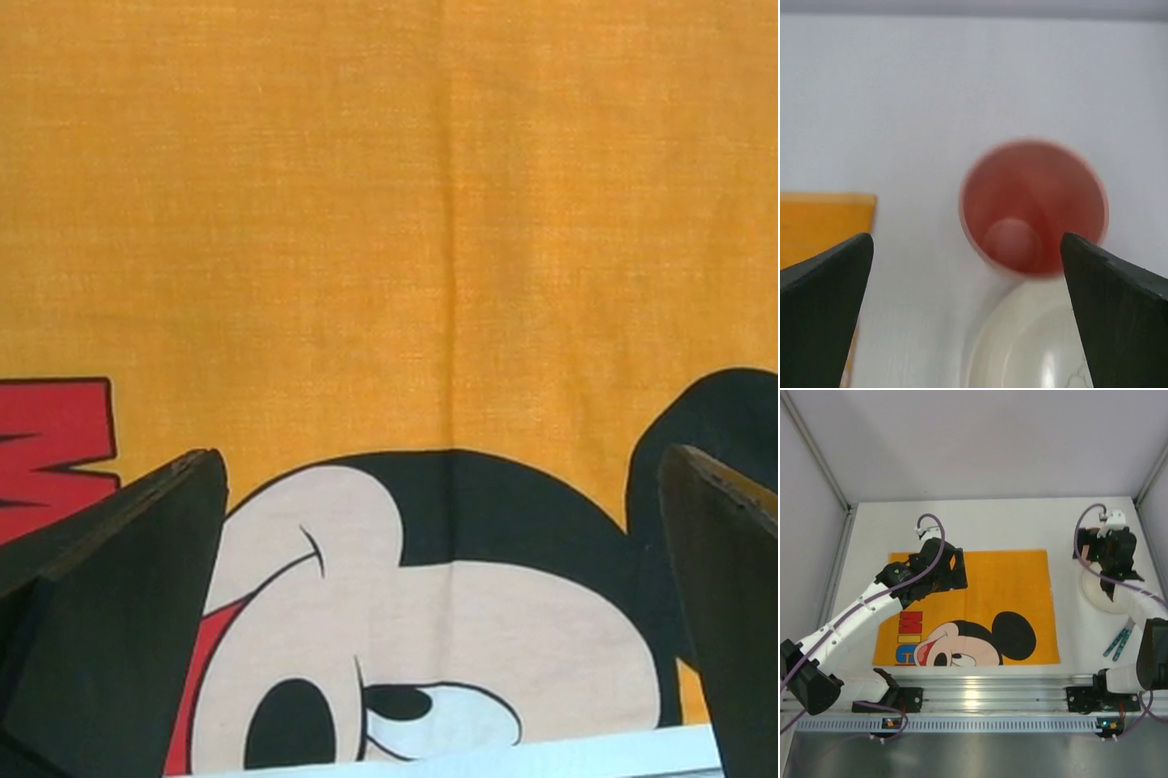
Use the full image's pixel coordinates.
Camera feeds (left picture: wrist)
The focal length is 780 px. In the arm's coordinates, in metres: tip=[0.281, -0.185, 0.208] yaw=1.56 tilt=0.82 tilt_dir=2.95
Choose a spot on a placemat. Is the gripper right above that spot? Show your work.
Placemat: at (426, 168)
Where the gripper would land: (364, 384)
Offset right in the picture: about 0.027 m
Offset up in the picture: about 0.090 m
Picture right, in the arm's axes = (cos(yaw), sin(yaw)) = (cos(1.56), sin(1.56)) = (0.011, 1.000)
Picture up, in the arm's axes = (-sin(yaw), cos(yaw)) = (-1.000, 0.011)
Move = offset right * picture right + offset up * picture up = 0.027 * (0.011, 1.000) + 0.090 * (-1.000, 0.011) = (-0.090, 0.028) m
New position = tip + move = (0.281, -0.185) + (-0.090, 0.028) = (0.191, -0.157) m
Length of the move = sqrt((-0.090)^2 + 0.028^2) = 0.094 m
Lined up (within 0.02 m)? 0.094 >= 0.02, so no
